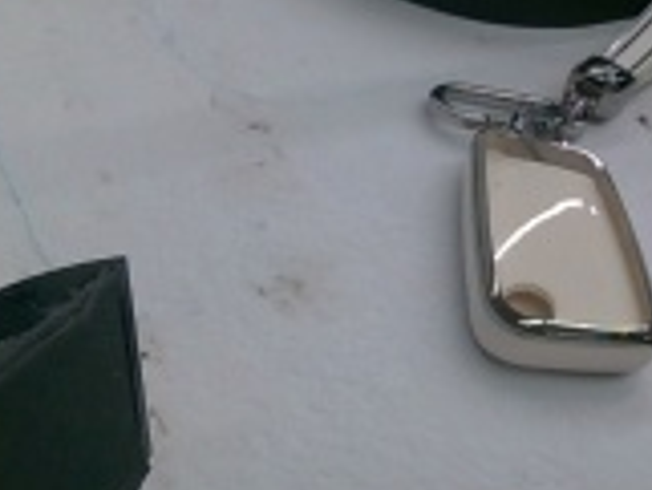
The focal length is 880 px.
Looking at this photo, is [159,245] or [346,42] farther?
[346,42]

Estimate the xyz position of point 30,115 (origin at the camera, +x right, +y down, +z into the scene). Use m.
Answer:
(-0.071, -0.032, 0.230)

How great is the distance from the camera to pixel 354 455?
0.559 ft

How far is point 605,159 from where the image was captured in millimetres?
242

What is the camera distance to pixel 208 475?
0.17 metres

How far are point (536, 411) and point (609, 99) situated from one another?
0.11 meters

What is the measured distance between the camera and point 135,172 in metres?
0.22

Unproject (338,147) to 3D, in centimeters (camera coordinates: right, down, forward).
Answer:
(0.4, -2.6, 23.4)

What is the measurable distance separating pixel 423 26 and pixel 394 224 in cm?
9.2

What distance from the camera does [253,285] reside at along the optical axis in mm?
198

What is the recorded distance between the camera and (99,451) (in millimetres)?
87

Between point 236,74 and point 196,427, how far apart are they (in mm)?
113

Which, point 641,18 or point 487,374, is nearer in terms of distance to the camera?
point 487,374

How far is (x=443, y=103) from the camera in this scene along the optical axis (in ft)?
0.81

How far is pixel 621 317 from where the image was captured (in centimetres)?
18.3

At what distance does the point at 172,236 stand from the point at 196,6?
3.82 inches

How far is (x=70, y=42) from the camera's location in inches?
9.95

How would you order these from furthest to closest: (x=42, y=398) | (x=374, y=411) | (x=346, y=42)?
(x=346, y=42)
(x=374, y=411)
(x=42, y=398)

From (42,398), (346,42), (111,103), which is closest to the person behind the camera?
(42,398)

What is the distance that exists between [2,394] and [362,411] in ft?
0.37

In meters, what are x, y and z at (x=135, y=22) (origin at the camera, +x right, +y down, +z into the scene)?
(-0.053, -0.064, 0.263)

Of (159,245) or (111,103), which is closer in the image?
(159,245)

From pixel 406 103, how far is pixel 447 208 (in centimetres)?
4.3
